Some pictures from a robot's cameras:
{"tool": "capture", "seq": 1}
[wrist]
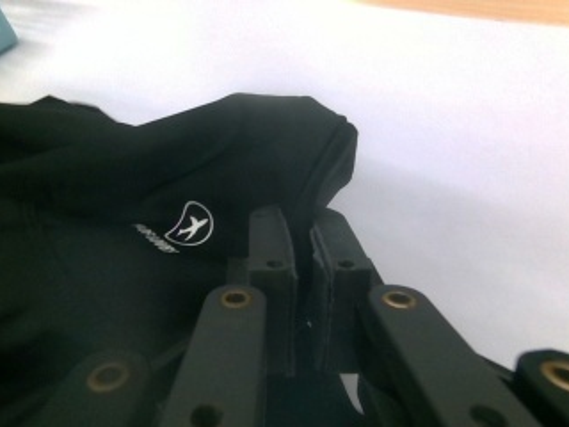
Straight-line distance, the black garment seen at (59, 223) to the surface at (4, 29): 282 millimetres.
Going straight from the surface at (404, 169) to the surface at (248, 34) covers 185 millimetres.
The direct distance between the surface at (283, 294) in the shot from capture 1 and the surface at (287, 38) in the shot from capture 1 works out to 262 millimetres.
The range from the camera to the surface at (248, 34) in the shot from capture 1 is 306 millimetres.
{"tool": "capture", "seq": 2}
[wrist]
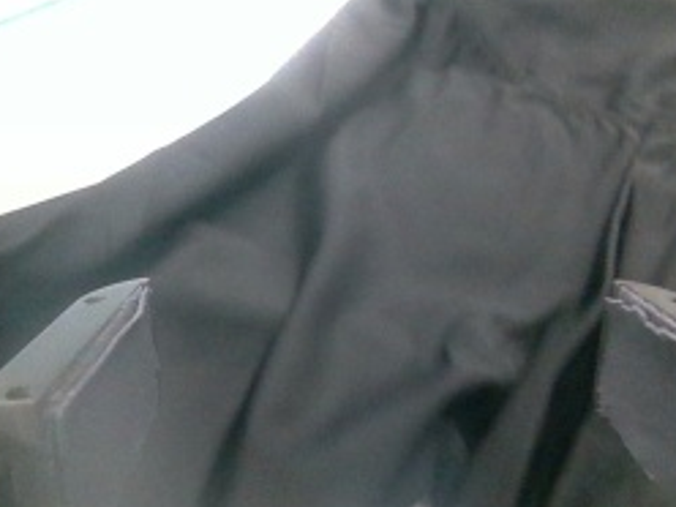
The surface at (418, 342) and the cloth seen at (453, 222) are 51 millimetres apart.
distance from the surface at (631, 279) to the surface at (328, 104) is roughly 132 millimetres
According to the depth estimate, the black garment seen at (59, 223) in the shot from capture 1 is 172 millimetres from the camera.
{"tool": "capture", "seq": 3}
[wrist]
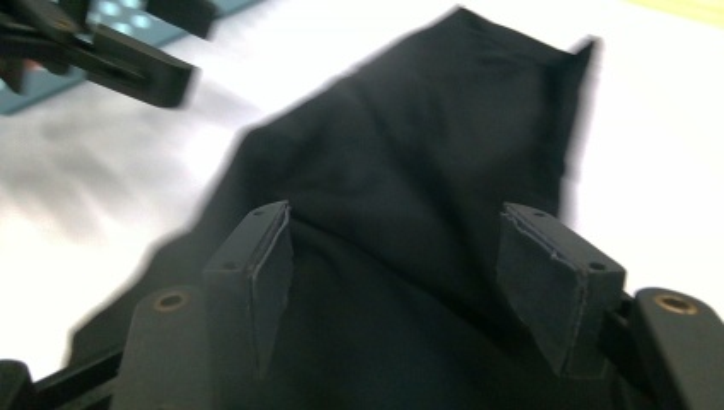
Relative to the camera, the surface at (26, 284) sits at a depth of 181 millimetres.
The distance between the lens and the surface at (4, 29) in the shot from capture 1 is 334 millimetres.
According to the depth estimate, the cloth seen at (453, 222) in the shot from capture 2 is 203 millimetres from the camera.
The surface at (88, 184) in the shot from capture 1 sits 166 millimetres from the camera.
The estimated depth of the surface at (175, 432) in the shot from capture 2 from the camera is 153 millimetres.
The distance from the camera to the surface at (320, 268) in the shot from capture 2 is 189 millimetres.
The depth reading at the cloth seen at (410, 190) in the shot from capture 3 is 189 millimetres.
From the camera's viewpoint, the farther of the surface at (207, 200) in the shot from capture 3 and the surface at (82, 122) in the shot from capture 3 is the surface at (82, 122) in the shot from capture 3.
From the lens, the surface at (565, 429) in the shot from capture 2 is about 153 millimetres away.
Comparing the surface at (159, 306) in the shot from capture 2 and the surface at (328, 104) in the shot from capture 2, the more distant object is the surface at (328, 104) in the shot from capture 2.
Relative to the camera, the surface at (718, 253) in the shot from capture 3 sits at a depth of 162 millimetres.
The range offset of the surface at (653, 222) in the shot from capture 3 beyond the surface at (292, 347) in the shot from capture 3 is 32 millimetres.
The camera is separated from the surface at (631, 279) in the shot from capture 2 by 185 millimetres.
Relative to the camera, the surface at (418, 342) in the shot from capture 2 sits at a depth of 171 millimetres.
